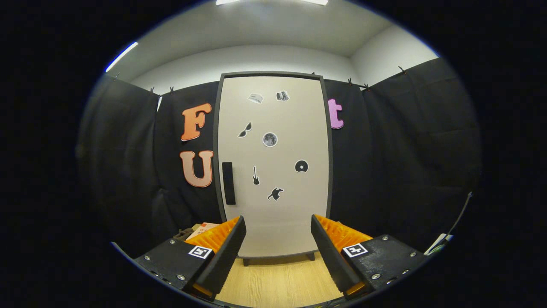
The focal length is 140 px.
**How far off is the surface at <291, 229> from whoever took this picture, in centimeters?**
Roughly 41.9 cm from the viewpoint.

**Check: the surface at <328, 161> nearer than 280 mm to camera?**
nope

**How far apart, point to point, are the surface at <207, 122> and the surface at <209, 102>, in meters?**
Close to 0.191 m.

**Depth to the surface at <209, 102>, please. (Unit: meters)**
It's about 0.886 m away.

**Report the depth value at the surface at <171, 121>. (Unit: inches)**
It's about 33.3 in away.

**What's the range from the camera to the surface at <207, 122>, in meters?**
The surface at <207, 122> sits about 0.881 m away.

